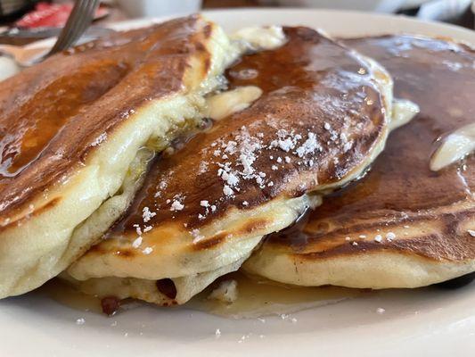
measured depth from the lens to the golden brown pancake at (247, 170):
23.9 cm
